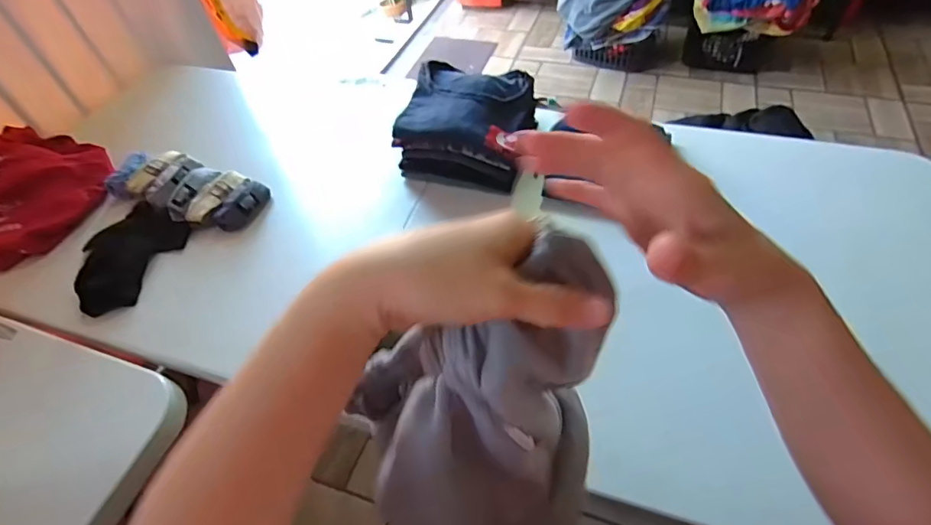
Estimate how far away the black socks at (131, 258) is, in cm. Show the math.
Edges: (167, 210), (80, 310)
True size ≈ 23.3 cm
Apparent size = √((167 − 80)² + (310 − 210)²) = 133 px
Focal length ≈ 470 px
Depth = focal length × true size ÷ apparent size = 470 × 23.3 ÷ 133 = 82.3 cm
